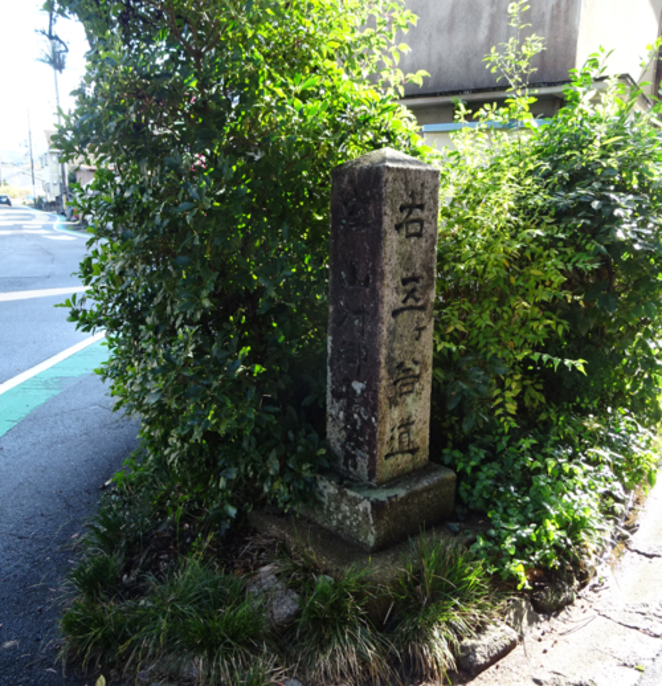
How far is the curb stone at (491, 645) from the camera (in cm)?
266.0
